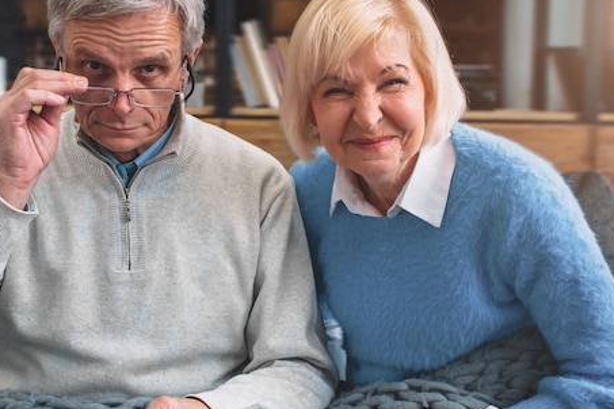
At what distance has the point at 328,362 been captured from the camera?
143cm

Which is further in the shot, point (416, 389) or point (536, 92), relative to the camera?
point (536, 92)

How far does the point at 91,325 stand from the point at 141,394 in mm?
127

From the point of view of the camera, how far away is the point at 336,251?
1.47m

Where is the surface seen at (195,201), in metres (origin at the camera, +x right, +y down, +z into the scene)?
(-0.17, -0.01, 1.45)

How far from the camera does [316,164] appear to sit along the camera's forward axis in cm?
157

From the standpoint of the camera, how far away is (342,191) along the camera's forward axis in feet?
4.74

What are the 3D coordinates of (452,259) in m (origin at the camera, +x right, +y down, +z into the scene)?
(0.21, 0.08, 1.35)

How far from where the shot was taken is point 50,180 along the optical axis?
142cm

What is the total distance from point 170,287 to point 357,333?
0.30m

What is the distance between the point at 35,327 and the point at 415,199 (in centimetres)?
59

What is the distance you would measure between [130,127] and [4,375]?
425mm

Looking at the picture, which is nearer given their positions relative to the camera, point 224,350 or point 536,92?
point 224,350

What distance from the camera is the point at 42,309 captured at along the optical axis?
1369 millimetres

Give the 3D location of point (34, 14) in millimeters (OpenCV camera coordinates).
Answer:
(-830, -581, 2798)

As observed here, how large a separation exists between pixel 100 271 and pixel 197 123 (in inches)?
12.2

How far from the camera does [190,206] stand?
4.74ft

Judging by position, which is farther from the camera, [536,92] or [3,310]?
[536,92]

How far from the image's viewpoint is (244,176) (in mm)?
1496

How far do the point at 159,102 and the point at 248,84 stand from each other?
3.75ft

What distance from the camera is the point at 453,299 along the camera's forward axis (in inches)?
53.1
